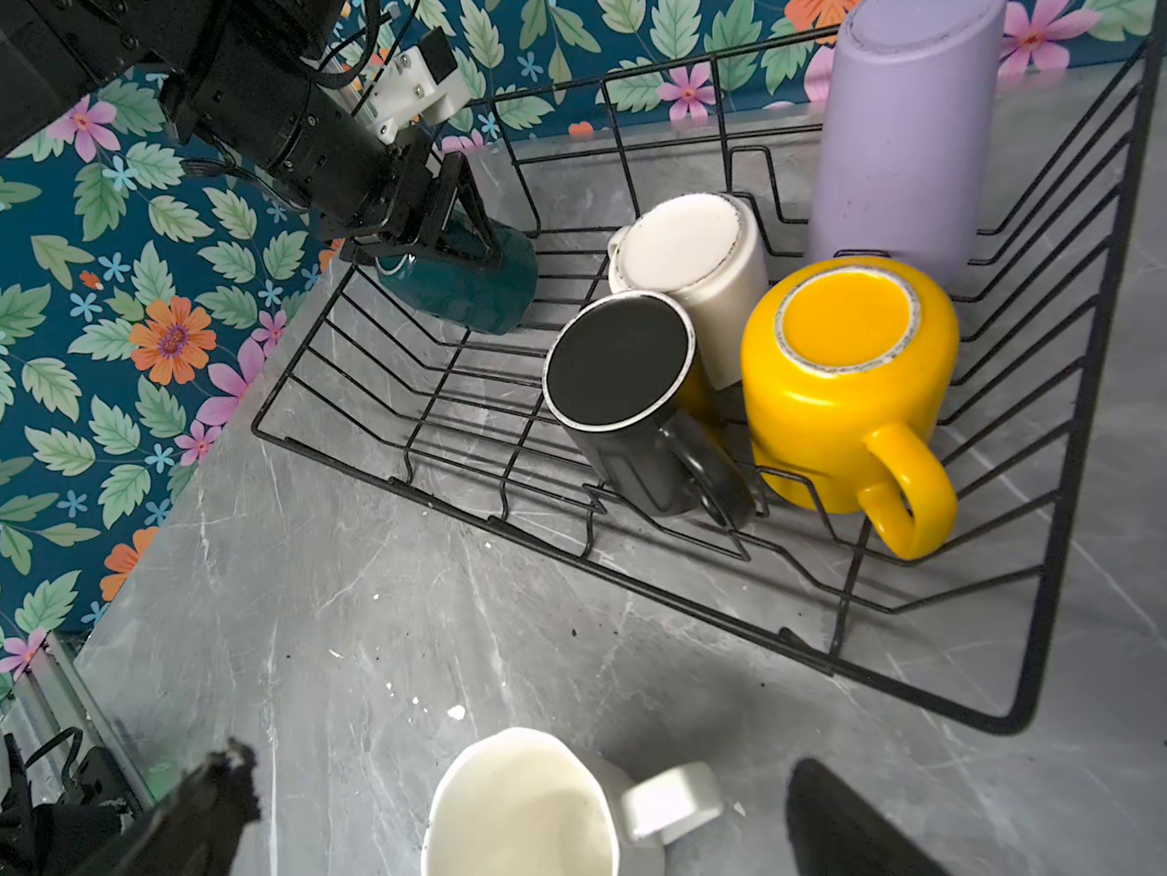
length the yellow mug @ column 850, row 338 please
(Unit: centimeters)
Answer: ~11.3 centimetres
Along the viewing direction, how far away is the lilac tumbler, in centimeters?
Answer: ~27.2 centimetres
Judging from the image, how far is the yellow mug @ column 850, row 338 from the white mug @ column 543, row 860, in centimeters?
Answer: ~28.2 centimetres
